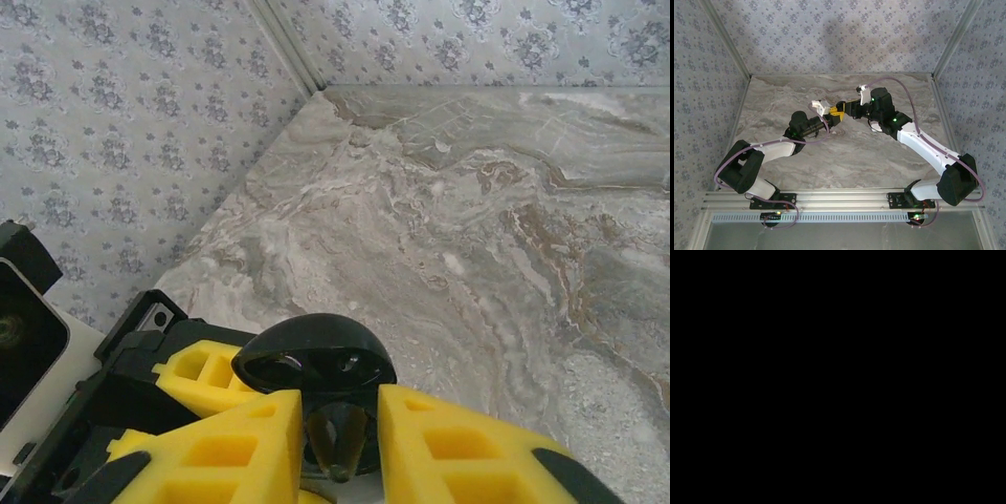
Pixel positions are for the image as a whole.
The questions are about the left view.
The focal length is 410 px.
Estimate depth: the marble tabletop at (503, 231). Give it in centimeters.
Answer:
40.8
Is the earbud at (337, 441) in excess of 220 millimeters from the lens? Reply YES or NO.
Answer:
NO
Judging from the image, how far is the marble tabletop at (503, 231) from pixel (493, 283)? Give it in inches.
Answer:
2.3
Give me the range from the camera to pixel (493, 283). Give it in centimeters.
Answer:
38.1
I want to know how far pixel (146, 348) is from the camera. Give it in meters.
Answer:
0.143
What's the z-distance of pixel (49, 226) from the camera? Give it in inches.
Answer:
23.0
